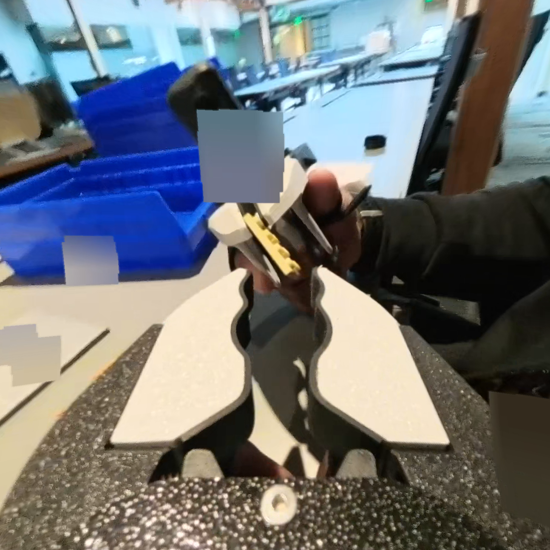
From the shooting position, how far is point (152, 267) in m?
0.405

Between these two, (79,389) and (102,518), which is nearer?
(102,518)

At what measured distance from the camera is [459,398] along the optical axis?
2.67 inches

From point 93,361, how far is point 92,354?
1.0cm

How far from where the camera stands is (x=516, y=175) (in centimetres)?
251.6

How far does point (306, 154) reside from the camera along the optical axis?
190 millimetres

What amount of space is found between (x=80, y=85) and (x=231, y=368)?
11.192ft

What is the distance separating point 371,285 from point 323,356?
247 mm

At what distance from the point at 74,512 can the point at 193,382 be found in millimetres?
31

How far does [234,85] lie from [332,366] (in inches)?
209.90

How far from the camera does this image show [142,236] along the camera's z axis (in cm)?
37.1

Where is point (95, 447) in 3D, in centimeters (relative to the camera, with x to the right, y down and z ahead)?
(-3.6, 3.5, 5.9)

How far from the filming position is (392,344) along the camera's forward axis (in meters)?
0.084

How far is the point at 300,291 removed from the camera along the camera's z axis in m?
0.244

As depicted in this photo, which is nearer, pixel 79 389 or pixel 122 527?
pixel 122 527

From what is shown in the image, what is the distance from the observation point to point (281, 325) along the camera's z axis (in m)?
0.280

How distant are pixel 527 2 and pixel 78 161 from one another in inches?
87.99

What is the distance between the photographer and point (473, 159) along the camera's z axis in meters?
1.384

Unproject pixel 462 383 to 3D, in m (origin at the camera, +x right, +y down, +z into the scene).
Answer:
(0.046, 0.027, 0.072)

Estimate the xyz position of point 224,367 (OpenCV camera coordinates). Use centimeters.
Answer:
(-1.3, 2.4, 7.7)
